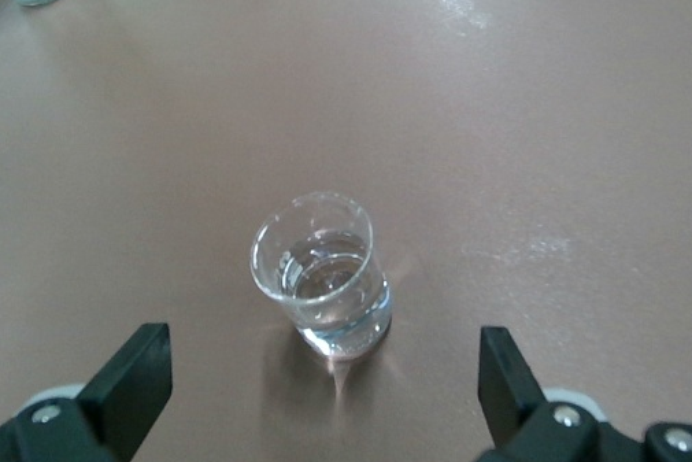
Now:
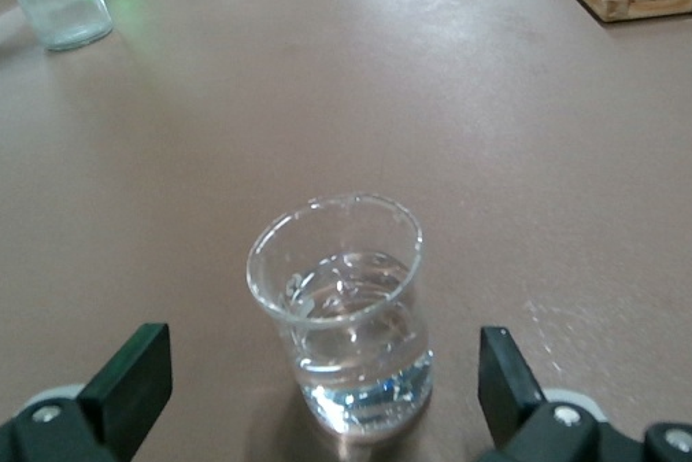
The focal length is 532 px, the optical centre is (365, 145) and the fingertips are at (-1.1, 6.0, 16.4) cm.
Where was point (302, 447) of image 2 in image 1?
[302, 367]
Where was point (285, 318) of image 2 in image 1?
[283, 300]
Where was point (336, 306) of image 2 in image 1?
[317, 267]
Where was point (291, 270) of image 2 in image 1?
[282, 251]
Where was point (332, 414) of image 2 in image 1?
[321, 345]
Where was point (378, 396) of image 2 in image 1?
[354, 331]
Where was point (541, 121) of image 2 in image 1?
[486, 77]
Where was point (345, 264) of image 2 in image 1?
[321, 240]
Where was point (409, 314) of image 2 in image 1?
[373, 273]
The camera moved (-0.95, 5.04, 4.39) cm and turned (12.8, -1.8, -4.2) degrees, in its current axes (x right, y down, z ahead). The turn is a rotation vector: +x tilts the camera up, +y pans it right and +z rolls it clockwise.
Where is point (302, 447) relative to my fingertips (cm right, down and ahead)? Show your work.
Match in image 1: (302, 367)
Lens distortion: small
With the camera's turn undone = (302, 367) rotated by (-12.8, 1.8, 4.2) degrees = (289, 517)
Parallax in y = 517 - 447 = 70 px
Pixels from centre = 517 - 145 = 372 px
Depth = (focal length · move down - pixels from centre · move ahead) / parallax = (532 · 5.04 - 372 · 4.39) / 70 = (2681.28 - 1633.08) / 70 = 1048.2 / 70 = 15.0 cm
Right of the camera = (x - centre x) · depth / focal length = (302 - 365) · 15.0 / 532 = -1.8 cm
Down from the camera = (y - centre y) · depth / focal length = (447 - 145) · 15.0 / 532 = 8.5 cm
Offset = (right, down, depth) - fingertips = (-1.8, 8.5, 15.0) - (-1.1, 6.0, 16.4) = (-0.7, 2.5, -1.4) cm
Between the fingers? no
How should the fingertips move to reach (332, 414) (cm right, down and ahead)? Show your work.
Match in image 1: (321, 345)
Lens distortion: small
With the camera's turn undone = (321, 345) rotated by (-12.8, 1.8, 4.2) degrees = (313, 491)
Parallax in y = 491 - 414 = 77 px
Pixels from centre = 491 - 145 = 346 px
Depth = (focal length · move down - pixels from centre · move ahead) / parallax = (532 · 5.04 - 346 · 4.39) / 77 = (2681.28 - 1518.94) / 77 = 1162.34 / 77 = 15.1 cm
Right of the camera = (x - centre x) · depth / focal length = (332 - 365) · 15.1 / 532 = -0.9 cm
Down from the camera = (y - centre y) · depth / focal length = (414 - 145) · 15.1 / 532 = 7.6 cm
Offset = (right, down, depth) - fingertips = (-0.9, 7.6, 15.1) - (-1.1, 6.0, 16.4) = (0.2, 1.6, -1.3) cm
Between the fingers? maybe
